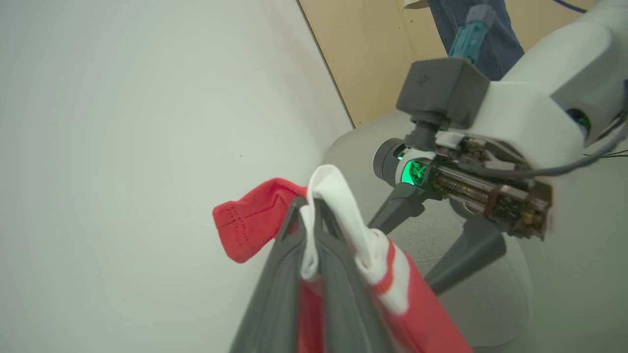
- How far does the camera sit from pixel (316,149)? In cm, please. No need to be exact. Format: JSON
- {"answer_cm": 113}
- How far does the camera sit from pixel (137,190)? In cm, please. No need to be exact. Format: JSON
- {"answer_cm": 43}
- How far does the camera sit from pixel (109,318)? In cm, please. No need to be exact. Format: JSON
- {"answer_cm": 35}
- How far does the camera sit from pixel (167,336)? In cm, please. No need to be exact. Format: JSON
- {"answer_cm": 42}
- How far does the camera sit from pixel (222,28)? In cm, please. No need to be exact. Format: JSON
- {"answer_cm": 75}
